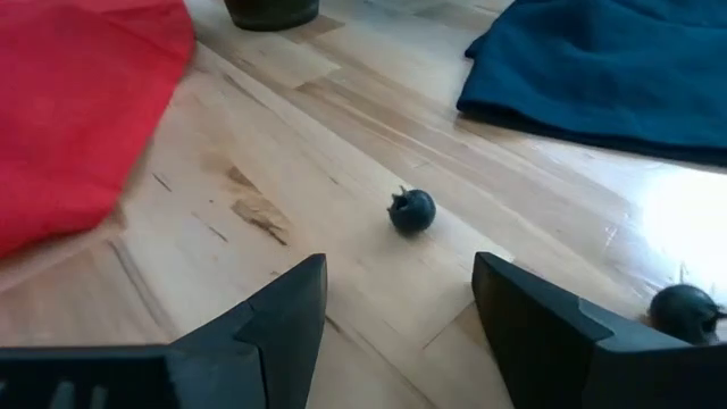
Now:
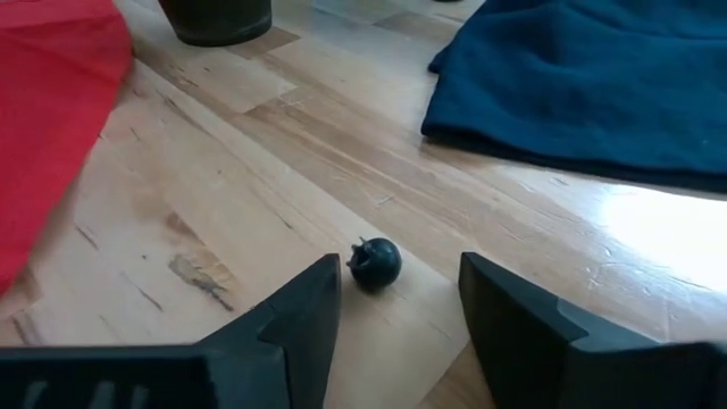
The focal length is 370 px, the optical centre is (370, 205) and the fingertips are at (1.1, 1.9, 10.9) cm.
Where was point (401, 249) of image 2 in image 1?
[435, 201]
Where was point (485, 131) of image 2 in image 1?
[517, 109]
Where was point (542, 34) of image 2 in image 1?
[577, 24]
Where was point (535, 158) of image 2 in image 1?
[563, 134]
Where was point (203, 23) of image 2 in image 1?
[256, 10]
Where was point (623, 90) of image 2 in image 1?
[656, 76]
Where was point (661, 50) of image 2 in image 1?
[700, 40]
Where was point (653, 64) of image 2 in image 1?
[690, 53]
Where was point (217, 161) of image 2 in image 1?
[271, 128]
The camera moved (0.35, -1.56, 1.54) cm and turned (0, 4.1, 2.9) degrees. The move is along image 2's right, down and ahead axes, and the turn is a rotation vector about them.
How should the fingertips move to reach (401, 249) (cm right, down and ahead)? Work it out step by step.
Match in image 1: (435, 201)
Lens distortion: small
With the camera's turn undone = (435, 201) rotated by (0, -4.1, -2.9) degrees = (408, 198)
Disparity in y = 198 - 249 = -51 px
Pixels from centre = 198 - 205 = -7 px
Depth = (focal length · move down - pixels from centre · move ahead) / disparity = (370 · (-1.56) - (-7) · 1.54) / (-51) = (-577.2 - (-10.78)) / (-51) = -566.42 / (-51) = 11.1 cm
Right of the camera = (x - centre x) · depth / focal length = (401 - 370) · 11.1 / 370 = 0.9 cm
Down from the camera = (y - centre y) · depth / focal length = (249 - 205) · 11.1 / 370 = 1.3 cm
Offset = (right, down, depth) - fingertips = (0.9, 1.3, 11.1) - (1.1, 1.9, 10.9) = (-0.2, -0.6, 0.2) cm
Would the fingertips close on that exact spot? yes
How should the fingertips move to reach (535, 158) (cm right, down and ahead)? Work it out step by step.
Match in image 1: (563, 134)
Lens distortion: small
With the camera's turn undone = (563, 134) rotated by (0, -4.1, -2.9) degrees = (527, 128)
Disparity in y = 128 - 158 = -30 px
Pixels from centre = 128 - 205 = -77 px
Depth = (focal length · move down - pixels from centre · move ahead) / disparity = (370 · (-1.56) - (-77) · 1.54) / (-30) = (-577.2 - (-118.58)) / (-30) = -458.62 / (-30) = 15.3 cm
Right of the camera = (x - centre x) · depth / focal length = (535 - 370) · 15.3 / 370 = 6.8 cm
Down from the camera = (y - centre y) · depth / focal length = (158 - 205) · 15.3 / 370 = -1.9 cm
Offset = (right, down, depth) - fingertips = (6.8, -1.9, 15.3) - (1.1, 1.9, 10.9) = (5.7, -3.8, 4.4) cm
Would the fingertips close on that exact spot? no
